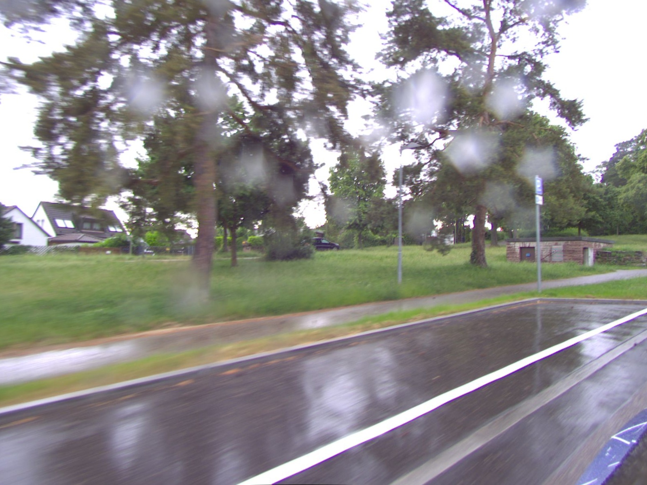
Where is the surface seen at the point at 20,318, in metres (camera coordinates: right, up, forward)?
(-5.02, -1.22, 6.42)

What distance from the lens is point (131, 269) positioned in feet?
61.0

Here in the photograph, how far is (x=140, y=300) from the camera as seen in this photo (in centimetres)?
895

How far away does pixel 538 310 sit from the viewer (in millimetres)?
8821

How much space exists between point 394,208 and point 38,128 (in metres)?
11.2

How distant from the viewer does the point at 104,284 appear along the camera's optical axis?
13965 mm

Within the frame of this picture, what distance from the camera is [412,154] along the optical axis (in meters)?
20.0

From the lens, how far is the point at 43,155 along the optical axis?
8795 millimetres

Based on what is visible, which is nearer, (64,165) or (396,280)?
(64,165)

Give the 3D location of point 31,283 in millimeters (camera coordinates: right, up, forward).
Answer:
(-9997, -1348, 13238)

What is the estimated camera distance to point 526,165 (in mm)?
15722

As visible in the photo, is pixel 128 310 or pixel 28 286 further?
pixel 28 286

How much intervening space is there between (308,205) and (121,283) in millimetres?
7644

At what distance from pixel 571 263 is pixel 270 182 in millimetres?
17765

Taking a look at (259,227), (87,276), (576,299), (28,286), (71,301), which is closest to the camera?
(71,301)

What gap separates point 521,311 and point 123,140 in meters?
8.64

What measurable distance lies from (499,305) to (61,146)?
1034 cm

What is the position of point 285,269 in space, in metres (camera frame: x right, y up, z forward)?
(-1.73, -1.19, 18.08)

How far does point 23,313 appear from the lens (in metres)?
7.07

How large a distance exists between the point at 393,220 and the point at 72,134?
11.3 metres

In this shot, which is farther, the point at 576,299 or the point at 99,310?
the point at 576,299

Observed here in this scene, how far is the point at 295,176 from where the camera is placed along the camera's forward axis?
502 inches

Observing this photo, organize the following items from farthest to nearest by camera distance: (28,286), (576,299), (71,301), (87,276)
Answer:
(87,276) > (28,286) > (576,299) > (71,301)
